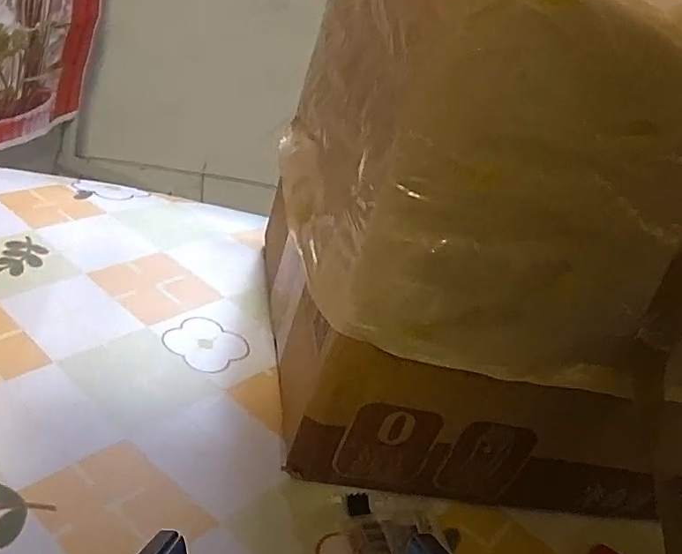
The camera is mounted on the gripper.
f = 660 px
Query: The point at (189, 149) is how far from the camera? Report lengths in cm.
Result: 162.8 cm
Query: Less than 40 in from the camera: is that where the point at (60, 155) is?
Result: no
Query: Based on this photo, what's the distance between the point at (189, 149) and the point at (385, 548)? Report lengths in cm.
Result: 150.4 cm
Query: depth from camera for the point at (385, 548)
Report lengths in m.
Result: 0.244 m
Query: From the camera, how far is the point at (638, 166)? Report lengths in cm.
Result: 19.4 cm
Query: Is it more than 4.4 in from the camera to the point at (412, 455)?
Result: yes
